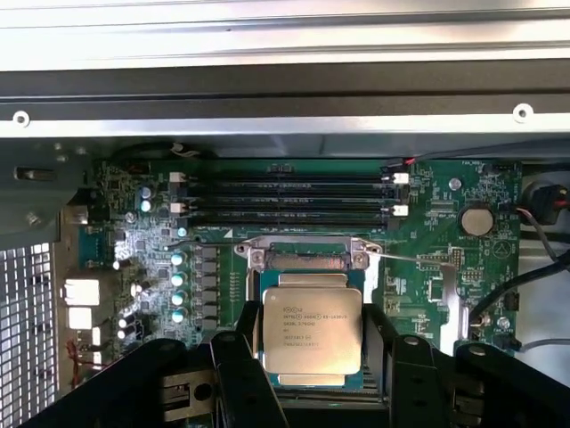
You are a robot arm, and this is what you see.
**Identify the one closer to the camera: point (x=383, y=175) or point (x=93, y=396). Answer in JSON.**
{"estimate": "point (x=93, y=396)"}

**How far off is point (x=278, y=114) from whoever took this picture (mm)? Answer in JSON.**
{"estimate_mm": 94}

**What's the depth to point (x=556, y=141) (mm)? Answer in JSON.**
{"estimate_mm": 163}

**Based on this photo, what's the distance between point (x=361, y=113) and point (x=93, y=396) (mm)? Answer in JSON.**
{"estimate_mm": 92}

